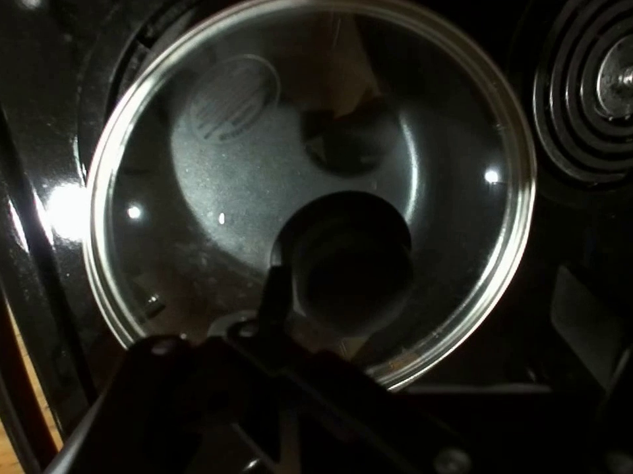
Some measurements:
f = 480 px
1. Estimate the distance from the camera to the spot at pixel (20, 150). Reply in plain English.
Maybe 26.1 cm.
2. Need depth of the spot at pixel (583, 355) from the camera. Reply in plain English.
Looks like 13.9 cm.
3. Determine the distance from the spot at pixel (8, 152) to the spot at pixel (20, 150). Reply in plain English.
About 0.5 cm, straight-line.
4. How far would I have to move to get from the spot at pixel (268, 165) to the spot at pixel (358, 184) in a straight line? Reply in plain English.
5.7 cm
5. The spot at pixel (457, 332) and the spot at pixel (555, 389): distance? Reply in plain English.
About 26.1 cm apart.
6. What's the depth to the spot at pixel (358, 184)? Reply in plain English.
It's 30.2 cm away.
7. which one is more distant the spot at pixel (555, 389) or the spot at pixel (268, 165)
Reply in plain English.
The farther one is the spot at pixel (555, 389).
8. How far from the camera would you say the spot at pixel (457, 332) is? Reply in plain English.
The camera is 23.7 cm from the spot at pixel (457, 332).
